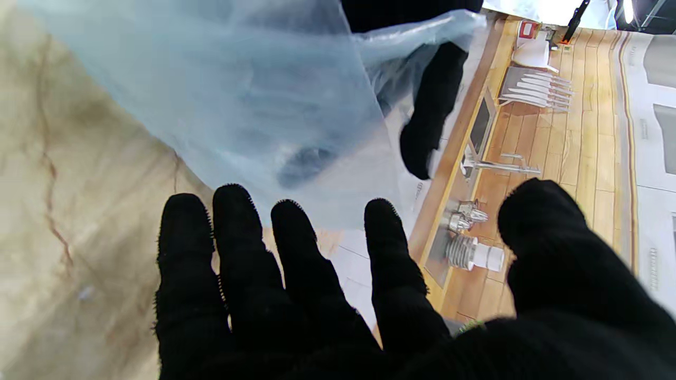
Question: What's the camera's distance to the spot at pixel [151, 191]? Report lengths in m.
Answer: about 0.18 metres

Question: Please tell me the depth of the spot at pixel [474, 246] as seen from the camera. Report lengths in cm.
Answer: about 52 centimetres

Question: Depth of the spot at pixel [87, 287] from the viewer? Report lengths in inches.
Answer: about 6 inches

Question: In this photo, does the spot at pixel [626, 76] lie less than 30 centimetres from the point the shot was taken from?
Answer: no

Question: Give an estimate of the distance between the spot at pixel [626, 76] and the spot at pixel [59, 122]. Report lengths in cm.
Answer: about 103 centimetres

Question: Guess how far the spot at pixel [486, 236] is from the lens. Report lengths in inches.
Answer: about 21 inches

